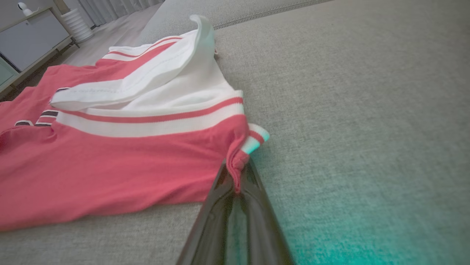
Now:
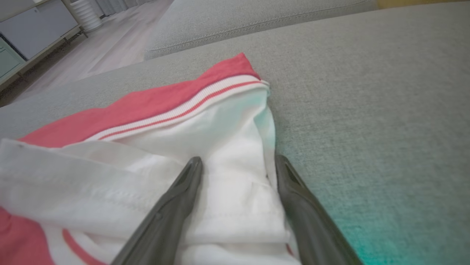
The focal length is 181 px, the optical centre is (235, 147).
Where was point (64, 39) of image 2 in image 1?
[56, 50]
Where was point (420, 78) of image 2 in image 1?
[341, 43]
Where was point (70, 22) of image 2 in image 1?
[62, 33]
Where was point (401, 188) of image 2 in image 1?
[307, 110]
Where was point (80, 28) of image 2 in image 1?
[72, 38]
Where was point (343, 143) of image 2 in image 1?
[274, 89]
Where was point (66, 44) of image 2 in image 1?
[58, 55]
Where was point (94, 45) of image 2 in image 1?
[86, 54]
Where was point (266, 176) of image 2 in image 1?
moved
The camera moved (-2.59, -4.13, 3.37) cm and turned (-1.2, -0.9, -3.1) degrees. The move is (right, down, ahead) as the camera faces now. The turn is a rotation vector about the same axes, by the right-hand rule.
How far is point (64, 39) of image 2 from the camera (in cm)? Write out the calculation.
Match in image 1: (56, 50)
Lens distortion: too large to triangulate
Depth by eye ≈ 199.5 cm
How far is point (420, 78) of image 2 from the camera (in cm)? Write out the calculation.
Match in image 1: (341, 43)
Lens distortion: too large to triangulate
Depth by eye ≈ 11.6 cm
